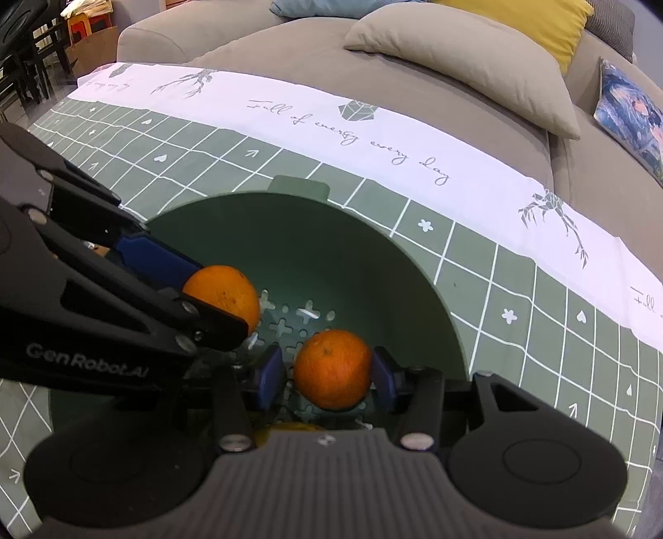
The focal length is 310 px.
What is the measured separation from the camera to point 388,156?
310 mm

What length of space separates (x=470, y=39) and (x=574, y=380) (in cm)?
54.0

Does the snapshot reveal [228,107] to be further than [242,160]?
Yes

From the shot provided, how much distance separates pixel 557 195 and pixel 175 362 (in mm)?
493

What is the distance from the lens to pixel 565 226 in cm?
28.8

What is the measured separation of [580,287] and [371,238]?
26.2cm

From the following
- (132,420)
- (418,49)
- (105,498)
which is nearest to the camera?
(105,498)

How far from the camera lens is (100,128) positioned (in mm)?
331

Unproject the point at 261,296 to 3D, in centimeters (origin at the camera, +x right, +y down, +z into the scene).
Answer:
(-4.6, 1.2, 21.2)

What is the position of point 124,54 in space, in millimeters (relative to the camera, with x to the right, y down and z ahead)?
(-519, -576, 503)

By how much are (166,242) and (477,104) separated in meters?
0.487

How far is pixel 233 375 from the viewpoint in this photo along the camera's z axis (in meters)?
0.094

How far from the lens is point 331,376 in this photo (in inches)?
5.32

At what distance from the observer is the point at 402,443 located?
0.182ft

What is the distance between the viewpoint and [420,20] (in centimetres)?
40.3

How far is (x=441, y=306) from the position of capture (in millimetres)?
134

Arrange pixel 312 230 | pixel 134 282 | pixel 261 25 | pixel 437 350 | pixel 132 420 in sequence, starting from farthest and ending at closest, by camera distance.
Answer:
pixel 261 25, pixel 312 230, pixel 437 350, pixel 134 282, pixel 132 420

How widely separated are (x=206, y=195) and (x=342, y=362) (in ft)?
0.679

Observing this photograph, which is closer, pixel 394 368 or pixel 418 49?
pixel 394 368

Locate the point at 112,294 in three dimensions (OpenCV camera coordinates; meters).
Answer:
(-0.059, 0.004, 0.070)

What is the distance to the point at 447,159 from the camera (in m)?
0.319

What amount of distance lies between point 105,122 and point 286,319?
1.421 feet

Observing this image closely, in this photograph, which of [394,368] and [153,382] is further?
[394,368]
